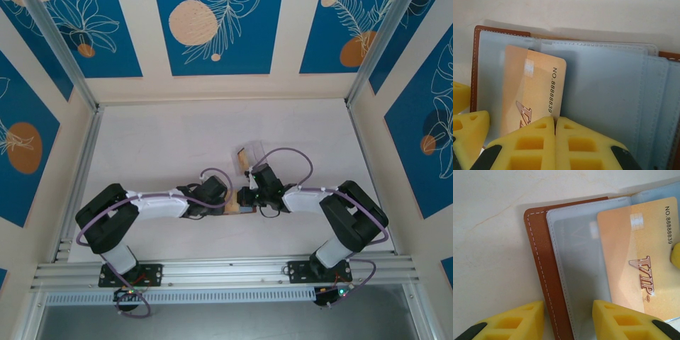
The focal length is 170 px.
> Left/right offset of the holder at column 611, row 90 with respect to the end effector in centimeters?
2.6 cm right.
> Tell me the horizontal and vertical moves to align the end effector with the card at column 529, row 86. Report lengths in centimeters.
1.7 cm left and 1.2 cm up.
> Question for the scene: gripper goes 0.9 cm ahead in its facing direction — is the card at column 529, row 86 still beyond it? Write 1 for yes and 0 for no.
1
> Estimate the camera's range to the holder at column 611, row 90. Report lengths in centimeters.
Approximately 8.3 cm.
